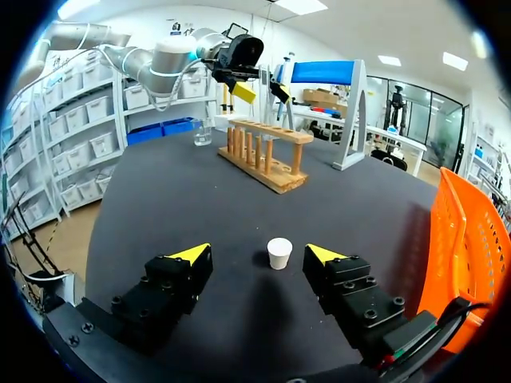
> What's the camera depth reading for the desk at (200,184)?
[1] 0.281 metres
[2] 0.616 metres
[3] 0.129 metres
[1]
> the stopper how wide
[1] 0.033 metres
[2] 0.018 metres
[2]
